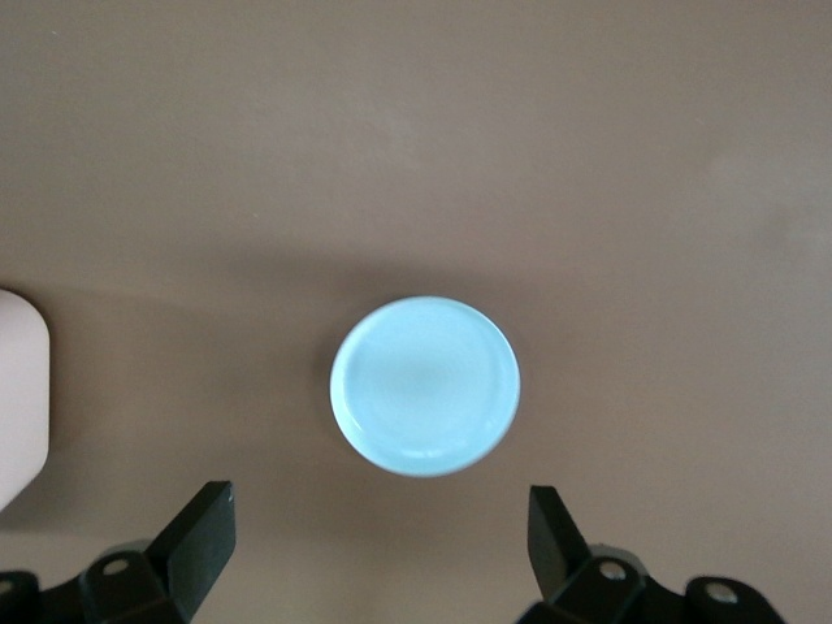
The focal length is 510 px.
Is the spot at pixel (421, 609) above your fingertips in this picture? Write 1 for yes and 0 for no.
0
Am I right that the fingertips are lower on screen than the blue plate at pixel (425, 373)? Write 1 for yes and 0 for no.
1
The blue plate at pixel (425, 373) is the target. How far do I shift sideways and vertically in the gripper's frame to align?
right 2.1 cm and down 4.0 cm
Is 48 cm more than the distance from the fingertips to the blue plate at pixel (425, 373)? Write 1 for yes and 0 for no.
1
